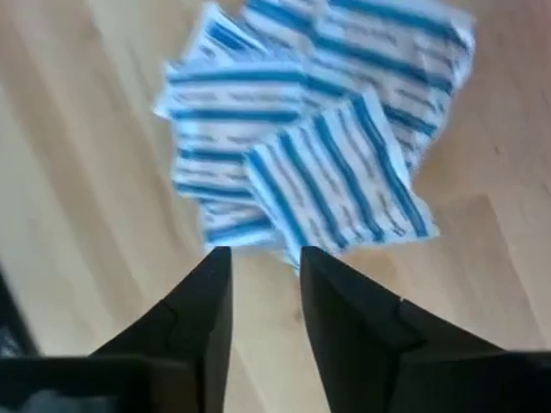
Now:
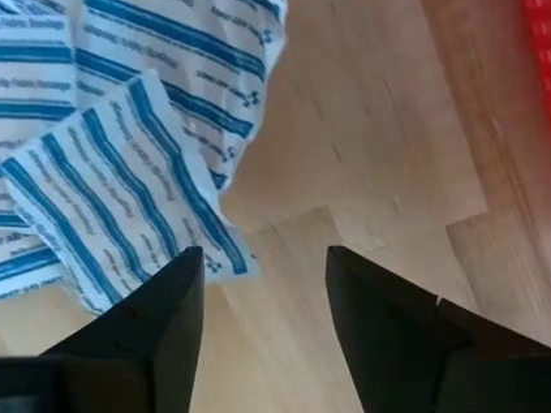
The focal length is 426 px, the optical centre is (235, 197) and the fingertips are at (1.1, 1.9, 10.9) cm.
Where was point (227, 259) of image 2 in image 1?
[411, 226]
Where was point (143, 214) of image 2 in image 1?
[347, 190]
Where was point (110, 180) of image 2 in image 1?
[325, 165]
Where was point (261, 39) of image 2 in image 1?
[451, 66]
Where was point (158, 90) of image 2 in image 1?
[375, 102]
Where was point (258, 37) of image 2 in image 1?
[449, 64]
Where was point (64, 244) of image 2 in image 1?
[279, 213]
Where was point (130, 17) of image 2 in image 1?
[348, 52]
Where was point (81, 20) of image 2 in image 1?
[308, 55]
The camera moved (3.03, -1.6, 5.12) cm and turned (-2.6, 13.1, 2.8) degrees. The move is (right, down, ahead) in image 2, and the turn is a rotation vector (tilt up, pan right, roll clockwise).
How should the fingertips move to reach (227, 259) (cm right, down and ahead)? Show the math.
Same point in image 1: (411, 226)
Lens distortion: small
Corrected for the turn = (411, 226) rotated by (2.6, -13.1, -2.8) degrees = (306, 200)
Disparity in x = 306 - 227 = 79 px
Pixels from centre = 306 - 235 = 71 px
Depth = (focal length · move right - pixels from centre · move ahead) / disparity = (426 · 3.03 - 71 · 5.12) / 79 = (1290.78 - 363.52) / 79 = 927.26 / 79 = 11.7 cm
Right of the camera = (x - centre x) · depth / focal length = (227 - 235) · 11.7 / 426 = -0.2 cm
Down from the camera = (y - centre y) · depth / focal length = (259 - 197) · 11.7 / 426 = 1.7 cm
Offset = (right, down, depth) - fingertips = (-0.2, 1.7, 11.7) - (1.1, 1.9, 10.9) = (-1.3, -0.2, 0.8) cm
Between the fingers? maybe
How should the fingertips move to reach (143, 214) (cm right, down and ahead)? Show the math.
Same point in image 1: (347, 190)
Lens distortion: small
Corrected for the turn = (347, 190) rotated by (2.6, -13.1, -2.8) degrees = (246, 168)
Disparity in x = 246 - 143 = 103 px
Pixels from centre = 246 - 235 = 11 px
Depth = (focal length · move right - pixels from centre · move ahead) / disparity = (426 · 3.03 - 11 · 5.12) / 103 = (1290.78 - 56.32) / 103 = 1234.46 / 103 = 12.0 cm
Right of the camera = (x - centre x) · depth / focal length = (143 - 235) · 12.0 / 426 = -2.6 cm
Down from the camera = (y - centre y) · depth / focal length = (214 - 197) · 12.0 / 426 = 0.5 cm
Offset = (right, down, depth) - fingertips = (-2.6, 0.5, 12.0) - (1.1, 1.9, 10.9) = (-3.7, -1.4, 1.1) cm
Between the fingers? maybe
